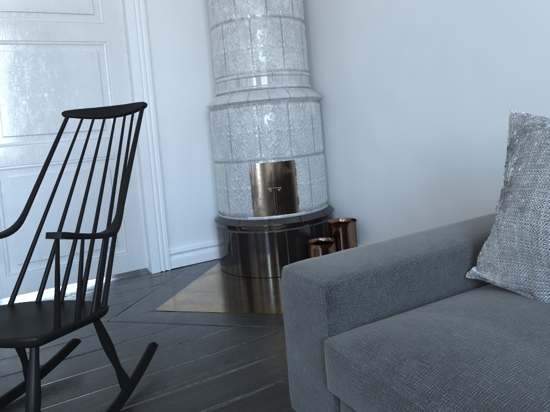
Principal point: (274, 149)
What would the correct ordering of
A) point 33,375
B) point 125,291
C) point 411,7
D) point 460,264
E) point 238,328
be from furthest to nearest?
point 125,291
point 411,7
point 238,328
point 460,264
point 33,375

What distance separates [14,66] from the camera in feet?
8.94

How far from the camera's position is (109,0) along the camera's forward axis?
9.78 feet

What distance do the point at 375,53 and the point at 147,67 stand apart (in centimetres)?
143

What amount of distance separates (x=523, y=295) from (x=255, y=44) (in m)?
1.99

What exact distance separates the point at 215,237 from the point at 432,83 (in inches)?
70.6

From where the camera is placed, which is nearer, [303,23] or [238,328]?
[238,328]

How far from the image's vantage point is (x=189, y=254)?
315 cm

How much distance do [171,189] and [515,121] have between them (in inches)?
88.9

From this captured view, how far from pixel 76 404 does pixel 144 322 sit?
0.66 meters

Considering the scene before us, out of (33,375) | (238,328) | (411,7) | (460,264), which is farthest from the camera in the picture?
(411,7)

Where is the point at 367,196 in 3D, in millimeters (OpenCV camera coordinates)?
(535, 270, 2746)

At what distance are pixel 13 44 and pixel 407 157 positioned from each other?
2.31 meters

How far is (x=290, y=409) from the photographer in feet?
4.71

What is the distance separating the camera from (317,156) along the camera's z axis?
2869 millimetres

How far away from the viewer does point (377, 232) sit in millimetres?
2692

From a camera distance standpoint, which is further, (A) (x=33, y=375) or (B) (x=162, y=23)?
(B) (x=162, y=23)

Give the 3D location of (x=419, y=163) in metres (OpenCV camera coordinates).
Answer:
(0.72, 0.07, 2.36)

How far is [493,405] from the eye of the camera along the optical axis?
0.78 meters

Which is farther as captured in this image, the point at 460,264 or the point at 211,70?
the point at 211,70

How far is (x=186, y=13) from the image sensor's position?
10.4 ft

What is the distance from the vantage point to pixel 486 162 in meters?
2.02

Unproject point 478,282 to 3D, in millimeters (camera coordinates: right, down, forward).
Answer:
(578, 380, 1346)
